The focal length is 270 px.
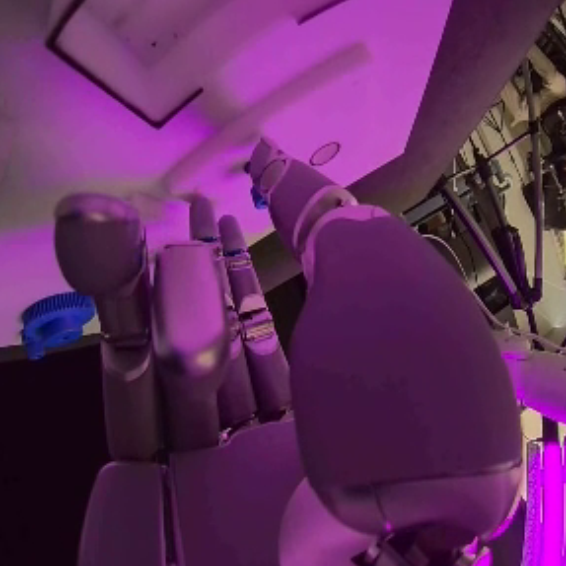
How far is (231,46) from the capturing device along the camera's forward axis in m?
0.063

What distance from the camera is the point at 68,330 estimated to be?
6.62 inches

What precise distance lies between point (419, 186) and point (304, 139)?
1.250 ft

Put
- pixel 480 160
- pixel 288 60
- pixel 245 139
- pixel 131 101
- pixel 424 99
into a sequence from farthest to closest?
pixel 480 160 > pixel 424 99 > pixel 245 139 > pixel 288 60 > pixel 131 101

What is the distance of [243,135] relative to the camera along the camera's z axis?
112 millimetres

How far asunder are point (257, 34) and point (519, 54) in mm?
251

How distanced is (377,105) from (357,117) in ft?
0.051

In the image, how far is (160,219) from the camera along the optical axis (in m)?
0.145

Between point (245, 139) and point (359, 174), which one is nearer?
point (245, 139)

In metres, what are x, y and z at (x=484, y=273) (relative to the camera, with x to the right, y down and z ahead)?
(1.055, -0.028, 1.146)

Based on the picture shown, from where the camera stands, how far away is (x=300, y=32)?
8.0 centimetres

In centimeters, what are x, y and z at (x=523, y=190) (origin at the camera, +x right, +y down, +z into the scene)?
(255.0, -76.2, 202.0)

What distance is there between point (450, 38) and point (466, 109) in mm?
142

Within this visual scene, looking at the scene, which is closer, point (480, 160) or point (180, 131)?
point (180, 131)

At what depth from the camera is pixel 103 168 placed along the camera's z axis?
95 millimetres

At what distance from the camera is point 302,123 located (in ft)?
0.408

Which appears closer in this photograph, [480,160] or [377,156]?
[377,156]

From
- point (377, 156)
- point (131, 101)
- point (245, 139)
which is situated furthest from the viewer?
point (377, 156)

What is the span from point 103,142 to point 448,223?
1.532m

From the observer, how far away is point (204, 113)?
0.098 m

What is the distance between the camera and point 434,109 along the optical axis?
0.609ft

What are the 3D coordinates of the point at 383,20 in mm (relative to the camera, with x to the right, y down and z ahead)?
(41, -89, 85)

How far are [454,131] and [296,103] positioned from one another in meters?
0.258
